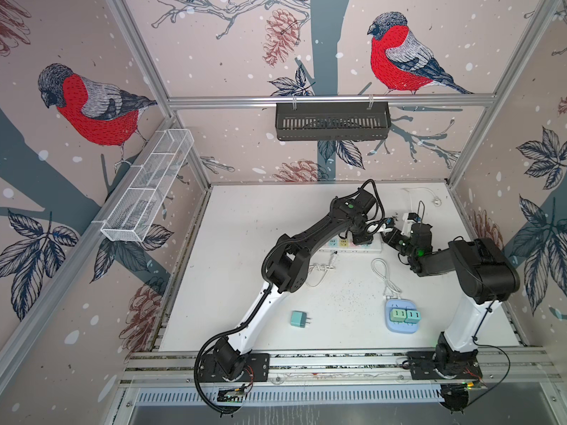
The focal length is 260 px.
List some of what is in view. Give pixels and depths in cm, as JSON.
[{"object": "teal charger", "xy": [298, 319], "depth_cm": 81.8}, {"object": "white wire mesh basket", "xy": [130, 221], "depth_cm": 70.9}, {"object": "aluminium base rail", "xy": [387, 368], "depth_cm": 75.8}]
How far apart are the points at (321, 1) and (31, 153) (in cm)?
80.7
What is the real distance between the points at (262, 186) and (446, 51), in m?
0.900
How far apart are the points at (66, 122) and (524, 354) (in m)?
1.384
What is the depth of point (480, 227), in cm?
106.2
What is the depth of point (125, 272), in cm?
78.3
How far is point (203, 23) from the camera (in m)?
0.785
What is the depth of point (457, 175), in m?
1.212
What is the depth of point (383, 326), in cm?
82.4
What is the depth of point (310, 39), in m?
0.826
